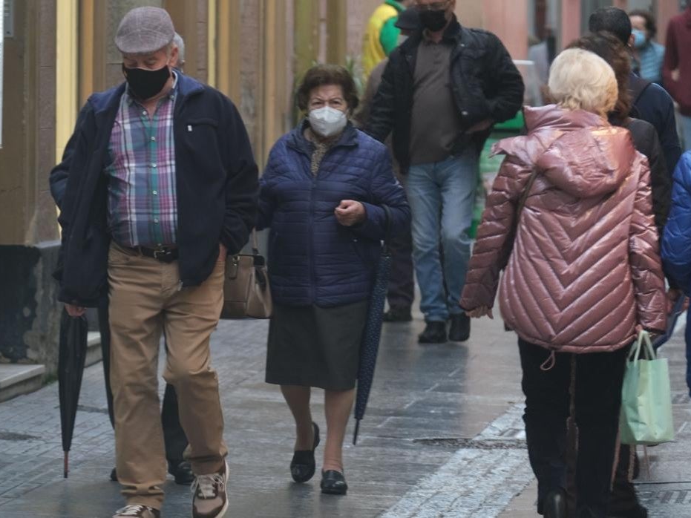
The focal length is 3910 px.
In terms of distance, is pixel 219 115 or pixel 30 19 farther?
pixel 30 19

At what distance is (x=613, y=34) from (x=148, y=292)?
2.94 meters

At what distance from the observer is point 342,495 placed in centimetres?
1506

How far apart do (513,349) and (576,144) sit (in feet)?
34.5

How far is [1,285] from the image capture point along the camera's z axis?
65.1ft

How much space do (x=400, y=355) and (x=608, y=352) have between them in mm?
9614

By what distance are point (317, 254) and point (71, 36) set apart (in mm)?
7451

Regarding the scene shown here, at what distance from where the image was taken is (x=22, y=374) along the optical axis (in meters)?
19.3

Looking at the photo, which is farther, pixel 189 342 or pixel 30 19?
pixel 30 19

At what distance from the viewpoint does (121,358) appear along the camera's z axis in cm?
1376

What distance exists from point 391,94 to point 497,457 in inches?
253

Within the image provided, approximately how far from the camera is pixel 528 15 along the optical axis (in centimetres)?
5478

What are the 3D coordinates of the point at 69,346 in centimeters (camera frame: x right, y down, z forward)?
(-104, 33, 1472)

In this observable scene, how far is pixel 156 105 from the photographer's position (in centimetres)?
1367

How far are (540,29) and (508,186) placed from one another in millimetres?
44082

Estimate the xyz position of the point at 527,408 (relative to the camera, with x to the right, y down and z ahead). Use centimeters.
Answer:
(64, 52, 1367)

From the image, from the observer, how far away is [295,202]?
15313 mm

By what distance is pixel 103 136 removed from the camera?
532 inches

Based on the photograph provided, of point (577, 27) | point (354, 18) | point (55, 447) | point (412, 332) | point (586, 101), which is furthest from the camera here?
point (577, 27)

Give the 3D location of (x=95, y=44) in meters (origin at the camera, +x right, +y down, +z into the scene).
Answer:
(-1.44, -1.24, 22.56)

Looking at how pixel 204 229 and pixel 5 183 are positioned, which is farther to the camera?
pixel 5 183

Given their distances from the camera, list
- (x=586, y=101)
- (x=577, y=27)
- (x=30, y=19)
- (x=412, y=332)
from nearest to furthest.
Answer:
1. (x=586, y=101)
2. (x=30, y=19)
3. (x=412, y=332)
4. (x=577, y=27)

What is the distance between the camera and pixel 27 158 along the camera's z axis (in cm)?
1994
